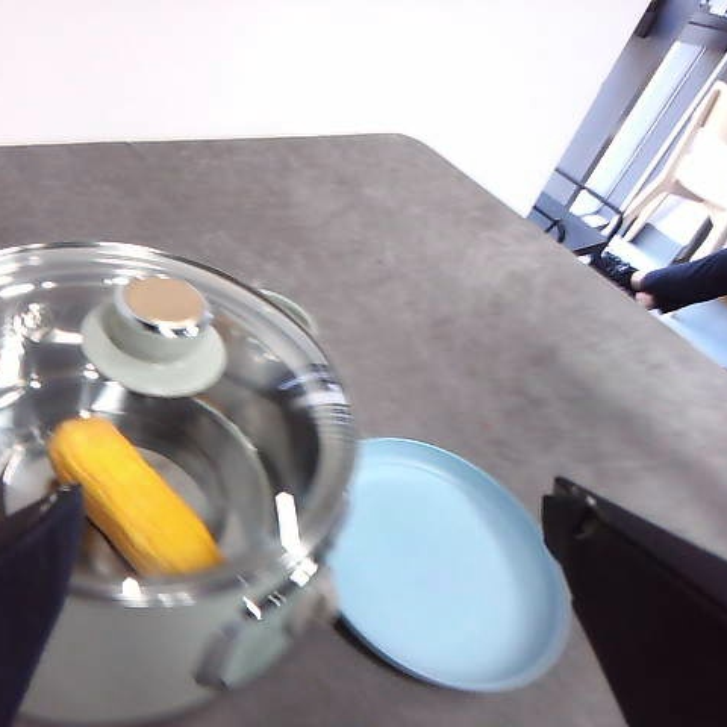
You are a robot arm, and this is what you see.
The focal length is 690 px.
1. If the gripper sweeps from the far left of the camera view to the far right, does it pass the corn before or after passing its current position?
before
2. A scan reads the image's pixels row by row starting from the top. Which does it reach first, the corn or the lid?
the lid
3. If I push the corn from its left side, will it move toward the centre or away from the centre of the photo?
toward the centre
